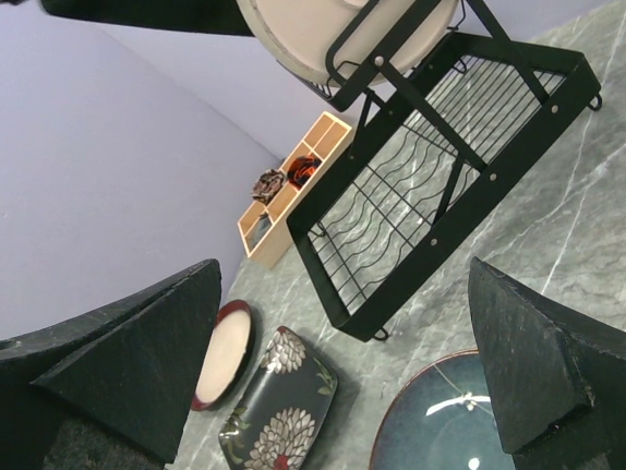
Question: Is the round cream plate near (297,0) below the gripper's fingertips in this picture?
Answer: no

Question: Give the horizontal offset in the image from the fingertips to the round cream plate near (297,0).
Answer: 4.4 cm left

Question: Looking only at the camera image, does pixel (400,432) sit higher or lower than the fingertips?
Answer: lower

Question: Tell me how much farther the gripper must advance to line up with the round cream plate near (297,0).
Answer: ~26.0 cm

